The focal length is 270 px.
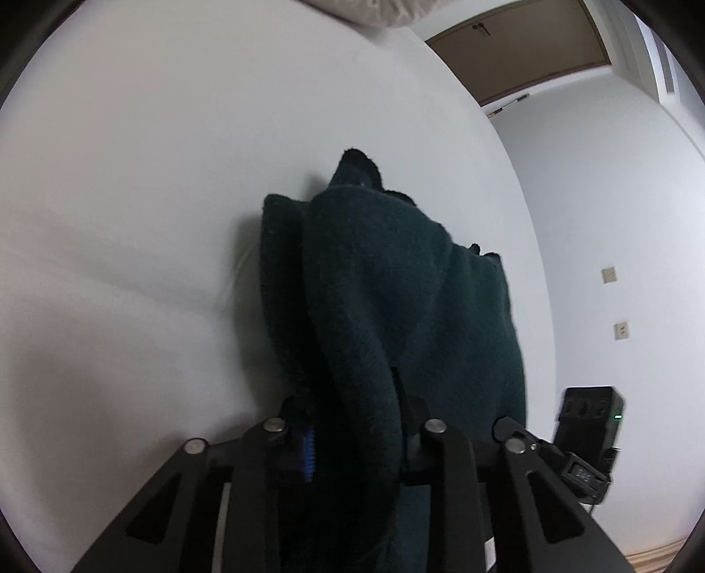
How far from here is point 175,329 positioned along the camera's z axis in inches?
3.01

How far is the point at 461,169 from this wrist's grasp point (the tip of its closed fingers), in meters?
0.335

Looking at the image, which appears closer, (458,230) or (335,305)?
(335,305)

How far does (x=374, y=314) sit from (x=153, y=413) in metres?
0.094

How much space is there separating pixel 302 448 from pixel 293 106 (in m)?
0.177

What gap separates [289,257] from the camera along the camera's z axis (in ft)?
0.345

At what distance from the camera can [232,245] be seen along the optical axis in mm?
97

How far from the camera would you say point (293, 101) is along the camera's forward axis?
131 millimetres

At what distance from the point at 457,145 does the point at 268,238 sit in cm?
39.2

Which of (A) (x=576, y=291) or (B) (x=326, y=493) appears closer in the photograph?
(B) (x=326, y=493)

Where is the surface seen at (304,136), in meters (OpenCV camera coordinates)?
(-0.028, -0.098, 0.133)

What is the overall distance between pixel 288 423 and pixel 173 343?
0.047m

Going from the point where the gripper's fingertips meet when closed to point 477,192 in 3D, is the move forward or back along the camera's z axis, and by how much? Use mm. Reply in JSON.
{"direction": "forward", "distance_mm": 225}

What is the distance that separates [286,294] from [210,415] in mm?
54

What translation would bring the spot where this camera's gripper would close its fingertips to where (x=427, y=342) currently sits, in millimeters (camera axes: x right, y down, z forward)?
(39, -16, 5)

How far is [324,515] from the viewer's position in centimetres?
8.6

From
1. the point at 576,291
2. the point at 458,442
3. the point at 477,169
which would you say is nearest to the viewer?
the point at 458,442

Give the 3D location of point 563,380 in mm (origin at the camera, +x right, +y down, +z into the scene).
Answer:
(1092, 388, 1052)

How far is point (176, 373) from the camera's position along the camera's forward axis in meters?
0.074

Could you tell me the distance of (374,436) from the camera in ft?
0.267

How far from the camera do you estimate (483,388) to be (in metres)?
0.136

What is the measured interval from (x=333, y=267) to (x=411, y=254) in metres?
0.046

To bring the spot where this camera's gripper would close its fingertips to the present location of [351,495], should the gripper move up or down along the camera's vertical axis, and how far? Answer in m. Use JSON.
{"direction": "down", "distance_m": 0.042}

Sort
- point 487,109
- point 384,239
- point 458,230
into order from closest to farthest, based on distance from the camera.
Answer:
point 384,239 < point 458,230 < point 487,109

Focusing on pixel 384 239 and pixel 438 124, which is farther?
pixel 438 124

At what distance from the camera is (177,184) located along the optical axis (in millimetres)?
81

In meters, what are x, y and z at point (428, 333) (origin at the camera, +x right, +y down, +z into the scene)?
(0.040, 0.014, 0.137)
